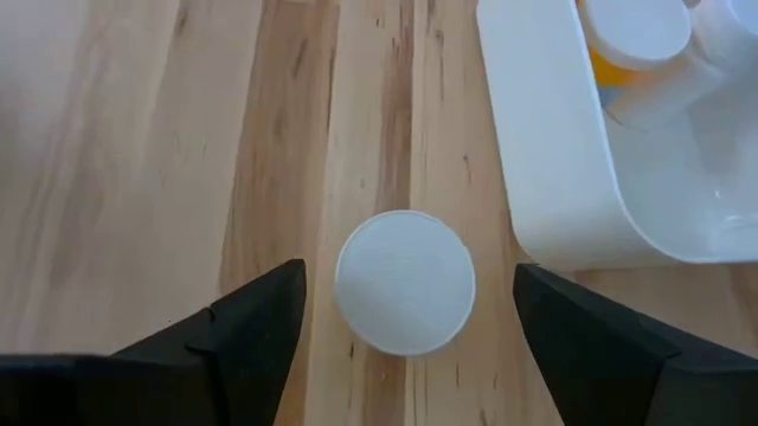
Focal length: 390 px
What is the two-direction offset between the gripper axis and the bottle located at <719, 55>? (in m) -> Right by 0.142 m; up by 0.065 m.
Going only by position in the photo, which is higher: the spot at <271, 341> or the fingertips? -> The fingertips.
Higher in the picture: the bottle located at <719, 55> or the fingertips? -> The bottle located at <719, 55>.
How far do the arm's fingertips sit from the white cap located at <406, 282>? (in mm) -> 17 mm.
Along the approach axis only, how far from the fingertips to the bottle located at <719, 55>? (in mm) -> 90 mm.
